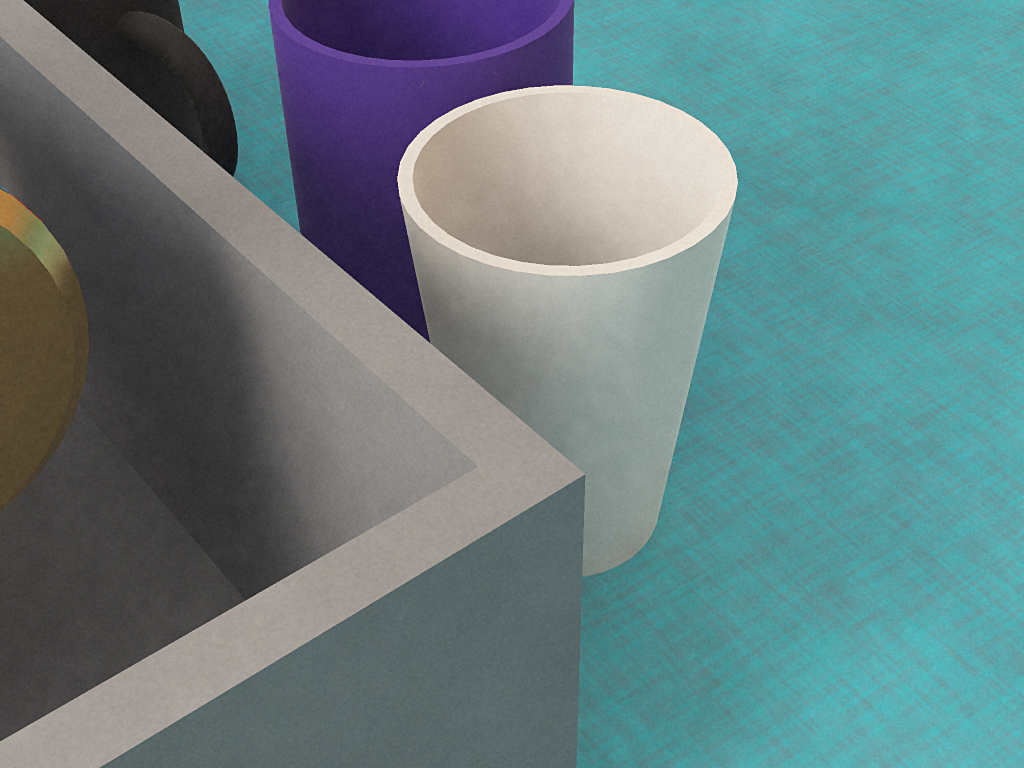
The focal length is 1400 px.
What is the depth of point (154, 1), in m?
0.40
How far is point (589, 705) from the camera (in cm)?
30.4
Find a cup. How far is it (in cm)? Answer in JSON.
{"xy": [575, 324], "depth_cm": 26.7}
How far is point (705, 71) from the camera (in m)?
0.51
